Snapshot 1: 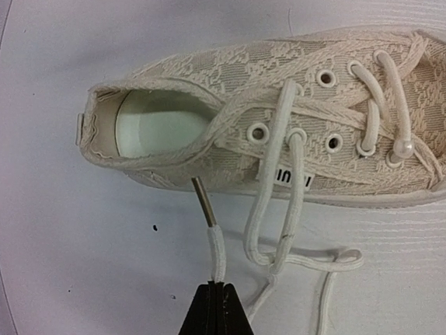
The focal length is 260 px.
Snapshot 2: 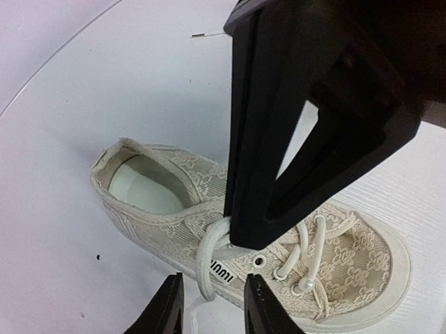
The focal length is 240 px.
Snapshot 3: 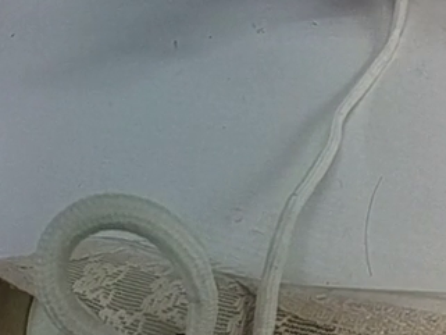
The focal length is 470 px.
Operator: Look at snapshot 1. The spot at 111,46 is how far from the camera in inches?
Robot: 8.3 in
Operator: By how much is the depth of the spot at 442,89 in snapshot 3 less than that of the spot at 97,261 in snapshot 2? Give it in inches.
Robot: 1.1 in
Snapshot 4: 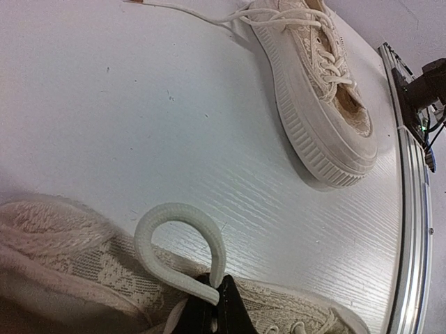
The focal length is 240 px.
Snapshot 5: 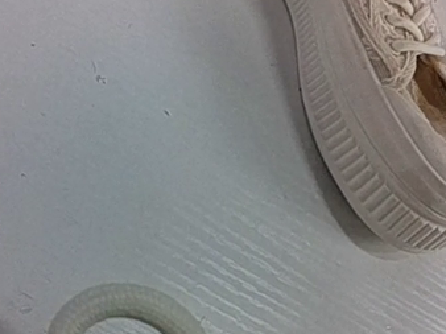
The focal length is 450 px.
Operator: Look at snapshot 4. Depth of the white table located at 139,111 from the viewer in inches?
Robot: 6.2 in
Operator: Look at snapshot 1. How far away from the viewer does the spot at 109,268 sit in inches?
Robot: 8.7 in
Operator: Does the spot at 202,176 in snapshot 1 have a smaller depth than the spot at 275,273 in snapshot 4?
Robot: Yes
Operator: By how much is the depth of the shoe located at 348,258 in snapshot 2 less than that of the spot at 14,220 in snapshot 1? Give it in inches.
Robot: 6.0 in
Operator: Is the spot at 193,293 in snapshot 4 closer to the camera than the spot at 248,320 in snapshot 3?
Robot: Yes
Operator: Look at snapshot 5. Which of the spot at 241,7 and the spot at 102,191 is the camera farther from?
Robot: The spot at 241,7
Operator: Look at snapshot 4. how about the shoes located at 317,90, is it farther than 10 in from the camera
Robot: No
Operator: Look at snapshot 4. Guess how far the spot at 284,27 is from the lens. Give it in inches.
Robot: 7.8 in
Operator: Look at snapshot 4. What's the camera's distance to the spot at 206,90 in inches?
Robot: 7.4 in
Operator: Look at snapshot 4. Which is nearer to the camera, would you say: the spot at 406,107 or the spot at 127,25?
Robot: The spot at 127,25
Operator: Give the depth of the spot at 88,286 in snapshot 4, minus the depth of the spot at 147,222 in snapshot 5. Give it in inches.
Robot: -2.0 in
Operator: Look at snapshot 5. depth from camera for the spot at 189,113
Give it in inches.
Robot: 7.2 in
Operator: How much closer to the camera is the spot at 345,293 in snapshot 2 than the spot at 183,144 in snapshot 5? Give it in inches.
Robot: 2.1 in
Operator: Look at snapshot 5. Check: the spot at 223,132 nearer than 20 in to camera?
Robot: Yes
